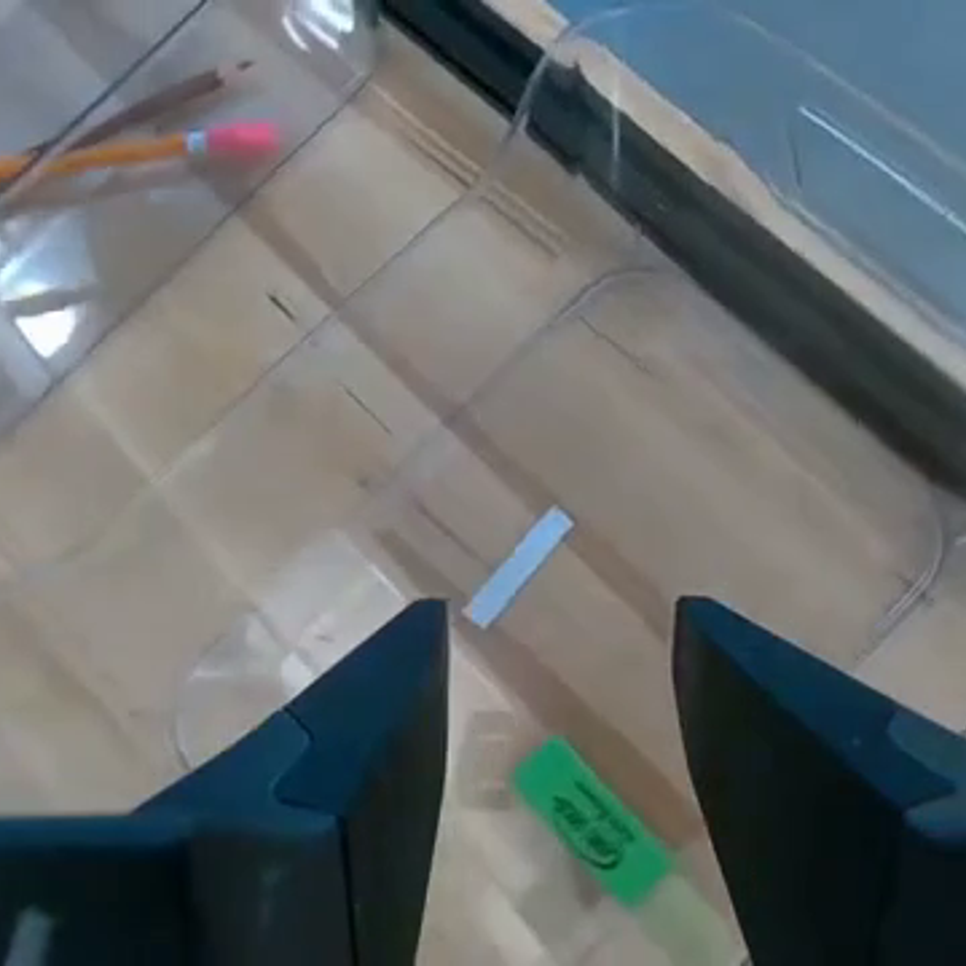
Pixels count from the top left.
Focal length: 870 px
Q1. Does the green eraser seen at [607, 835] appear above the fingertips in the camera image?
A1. No.

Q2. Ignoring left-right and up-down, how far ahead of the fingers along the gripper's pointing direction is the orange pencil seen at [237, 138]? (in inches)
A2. 10.2 in in the pointing direction.

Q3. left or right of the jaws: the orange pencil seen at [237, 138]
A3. Should be left.

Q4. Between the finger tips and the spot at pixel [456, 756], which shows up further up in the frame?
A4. In the frame, the finger tips appear further up.

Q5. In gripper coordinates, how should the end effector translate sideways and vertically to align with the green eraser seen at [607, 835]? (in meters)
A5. To line the gripper up with the green eraser seen at [607, 835] in its own frame, it should move 0.024 m to the right and 0.128 m down.

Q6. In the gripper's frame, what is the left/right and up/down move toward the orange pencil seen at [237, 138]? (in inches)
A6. Move 4.2 in to the left and 2.5 in up.

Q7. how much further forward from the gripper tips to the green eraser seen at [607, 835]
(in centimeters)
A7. 10.4 cm.

